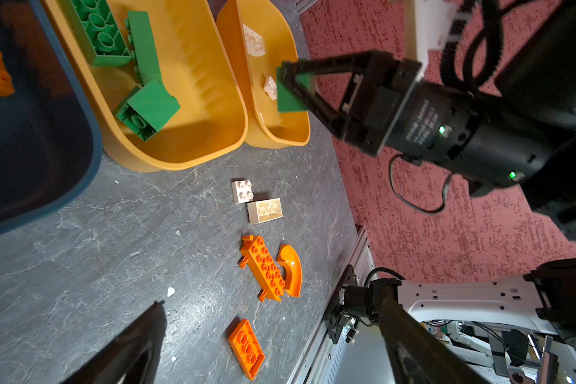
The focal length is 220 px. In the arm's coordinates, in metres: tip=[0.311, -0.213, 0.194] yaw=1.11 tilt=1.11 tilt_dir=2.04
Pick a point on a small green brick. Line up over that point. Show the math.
Small green brick: pixel (289, 103)
Where the gripper would land: (123, 288)
Gap right in the image ≈ 0.072 m
Gap up in the image ≈ 0.168 m
Image right, in the arm's axes = (cos(yaw), sin(yaw)) = (cos(1.11), sin(1.11)) = (0.445, 0.896)
Image up, in the arm's axes = (-sin(yaw), cos(yaw)) = (-0.896, 0.445)
Move = gap right * image right + gap up * image up = 0.072 * (0.445, 0.896) + 0.168 * (-0.896, 0.445) = (-0.118, 0.139) m
Goal = tip + move = (0.311, -0.213) + (-0.118, 0.139) = (0.193, -0.074) m
Distance to move = sqrt((-0.118)^2 + 0.139^2) = 0.182 m
Lined up to begin with (within 0.02 m)? 0.182 >= 0.02, so no
